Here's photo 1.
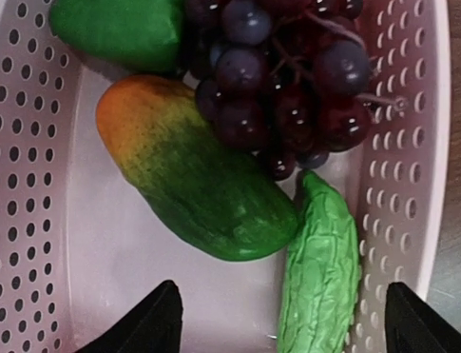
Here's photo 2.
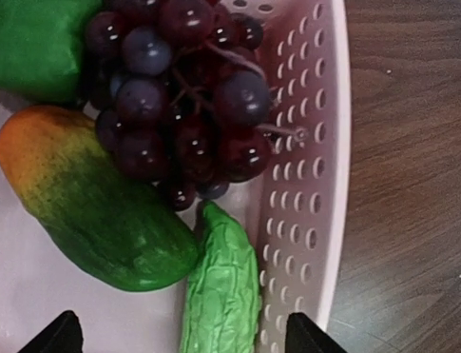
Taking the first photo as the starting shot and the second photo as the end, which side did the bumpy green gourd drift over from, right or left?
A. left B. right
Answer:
B. right
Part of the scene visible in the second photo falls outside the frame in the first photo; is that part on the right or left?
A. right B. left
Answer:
A. right
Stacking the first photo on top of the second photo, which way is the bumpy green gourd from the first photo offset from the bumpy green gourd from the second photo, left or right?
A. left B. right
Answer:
B. right
